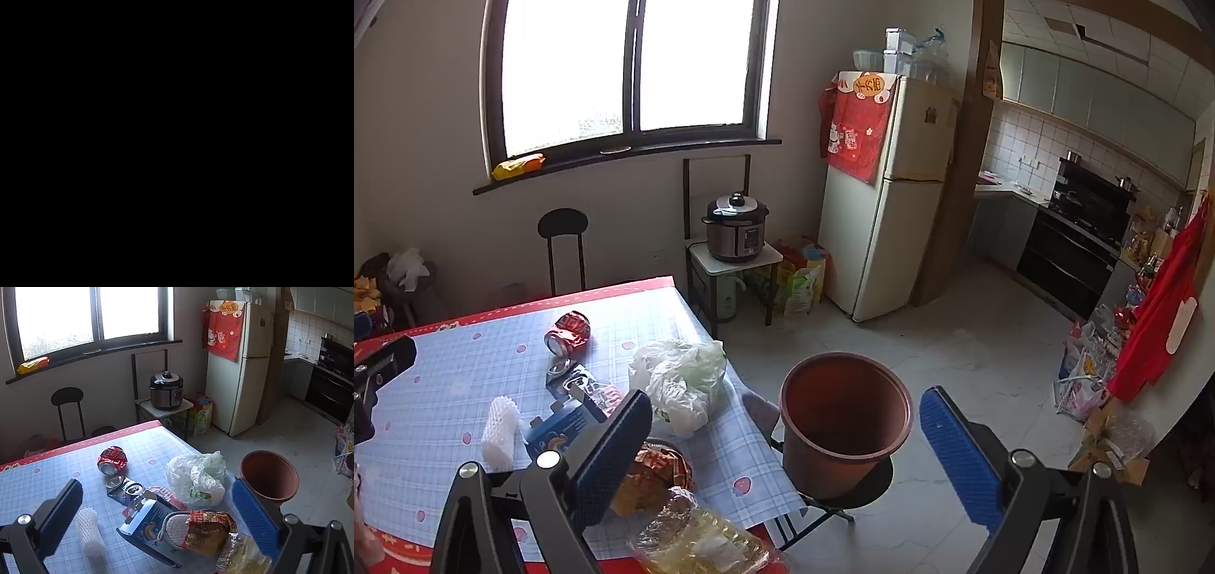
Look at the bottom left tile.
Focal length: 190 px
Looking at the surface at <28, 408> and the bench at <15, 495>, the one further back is the surface at <28, 408>.
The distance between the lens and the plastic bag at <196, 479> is 47 cm.
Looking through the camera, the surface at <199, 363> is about 196 cm away.
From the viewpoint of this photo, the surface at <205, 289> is 152 cm away.
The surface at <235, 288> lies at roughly 123 cm from the camera.
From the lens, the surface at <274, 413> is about 247 cm away.
